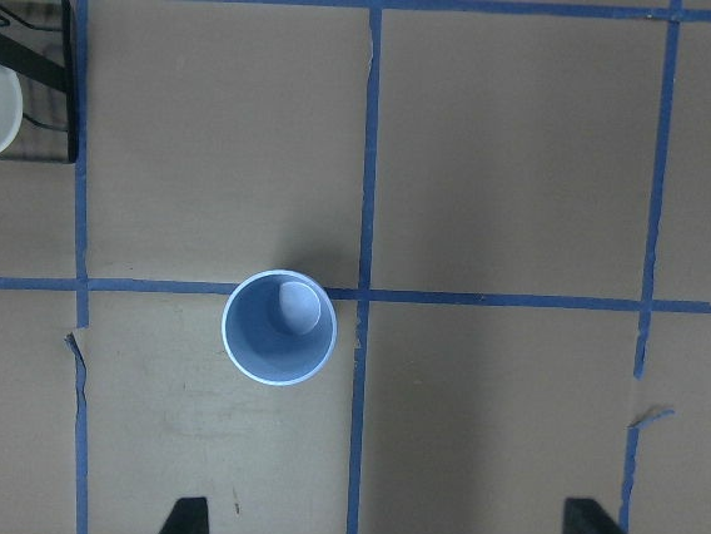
Operator: What forward advance puts the fingertips level with the cup at (278,320)? A rough figure will do.
Robot: 0.34 m.
Operator: Please report the left/right offset of the cup at (278,320) from the gripper. A rough figure will do.
Robot: Left 0.06 m.
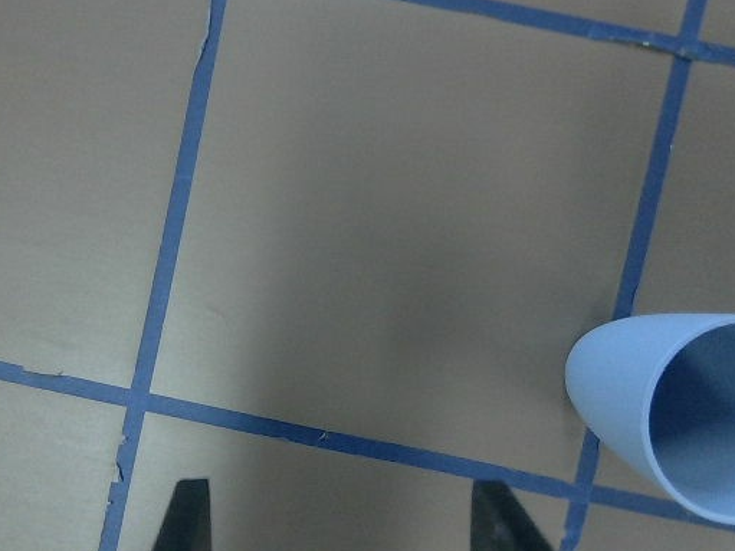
Operator: What forward advance puts the fingertips level with the cup? A rough figure will do.
Robot: 0.09 m.
Operator: Please report the left/right offset of the cup from the gripper. A rough figure will do.
Robot: Right 0.12 m.
